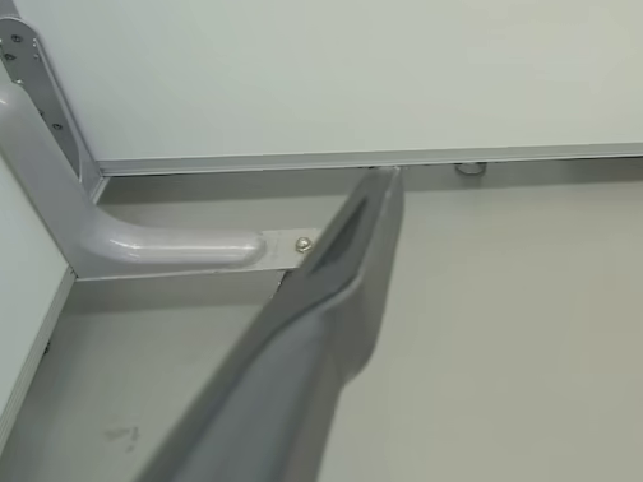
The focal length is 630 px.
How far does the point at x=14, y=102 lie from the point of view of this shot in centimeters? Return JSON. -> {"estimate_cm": 47.7}
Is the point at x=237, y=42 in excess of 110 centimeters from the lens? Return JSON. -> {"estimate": false}
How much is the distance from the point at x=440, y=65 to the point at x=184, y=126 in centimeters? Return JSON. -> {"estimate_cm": 25.2}
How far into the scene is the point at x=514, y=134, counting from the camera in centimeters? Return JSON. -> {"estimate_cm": 62.7}
